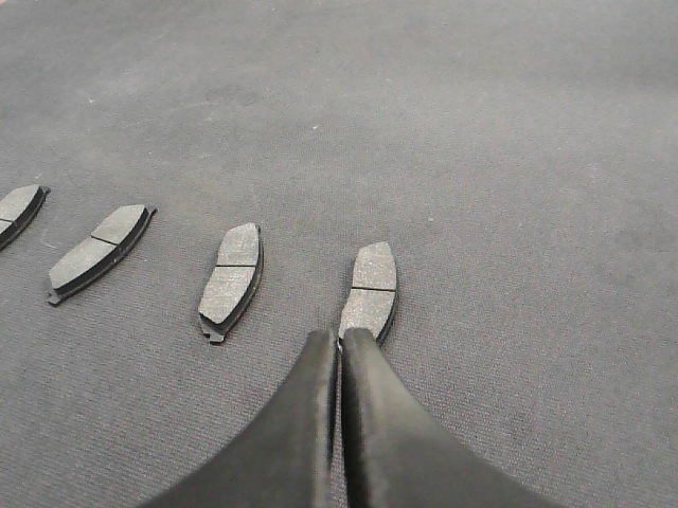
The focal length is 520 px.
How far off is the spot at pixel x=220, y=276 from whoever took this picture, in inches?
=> Around 15.8 in.
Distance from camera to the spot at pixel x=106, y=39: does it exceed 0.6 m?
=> yes
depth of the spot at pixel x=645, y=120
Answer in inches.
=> That's 20.8 in.
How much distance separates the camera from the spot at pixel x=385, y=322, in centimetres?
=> 35.7 cm.
